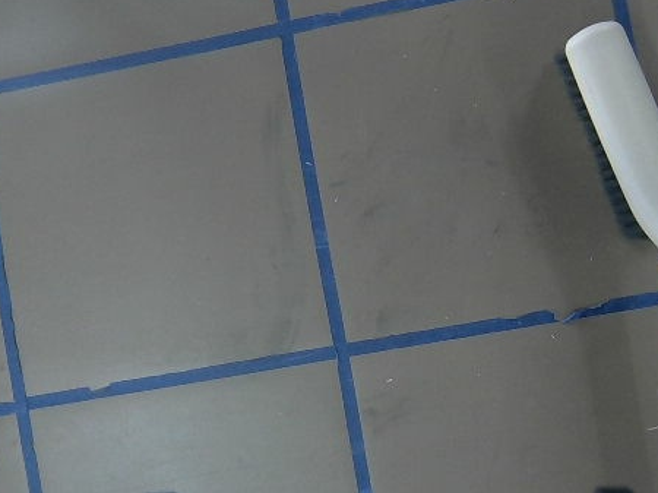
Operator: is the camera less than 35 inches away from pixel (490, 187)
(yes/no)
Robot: Yes
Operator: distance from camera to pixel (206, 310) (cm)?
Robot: Along the camera's viewing axis, pixel (206, 310) is 49.9 centimetres out.
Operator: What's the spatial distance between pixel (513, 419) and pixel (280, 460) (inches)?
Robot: In the real scene, pixel (513, 419) and pixel (280, 460) are separated by 6.8 inches, point to point.
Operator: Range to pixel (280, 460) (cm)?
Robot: The estimated depth of pixel (280, 460) from the camera is 49.4 centimetres.
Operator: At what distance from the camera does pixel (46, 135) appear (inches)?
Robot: Relative to the camera, pixel (46, 135) sits at a depth of 20.1 inches.
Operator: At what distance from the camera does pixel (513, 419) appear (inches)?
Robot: The distance from the camera to pixel (513, 419) is 18.9 inches.
